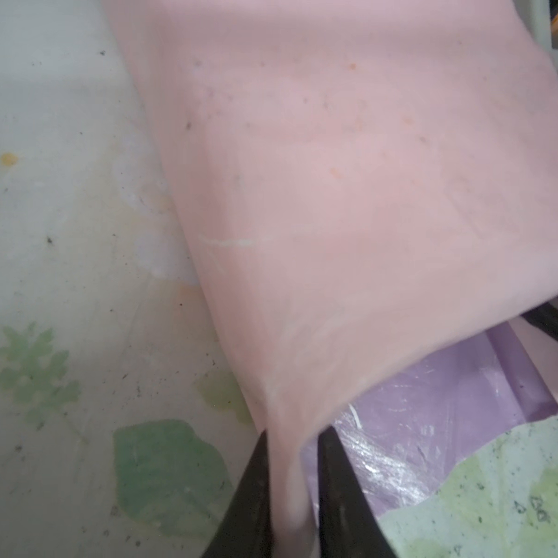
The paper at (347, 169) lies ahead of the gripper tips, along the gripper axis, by 1.6 centimeters.
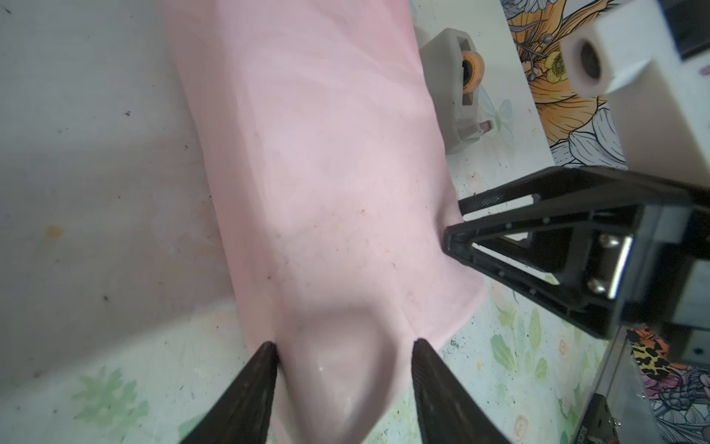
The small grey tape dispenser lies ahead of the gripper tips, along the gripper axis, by 23.4 centimeters.
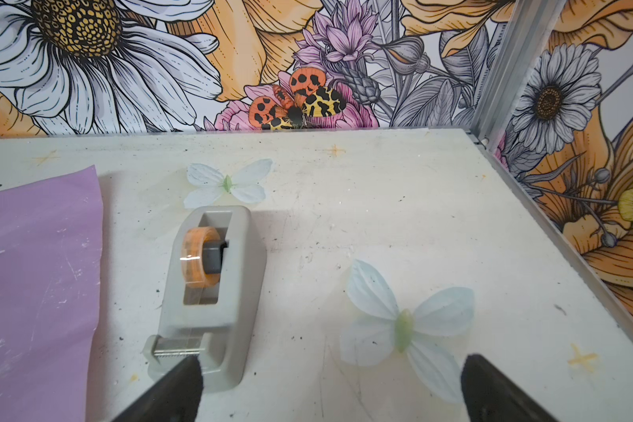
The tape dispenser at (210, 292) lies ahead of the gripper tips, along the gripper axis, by 7.6 centimeters.
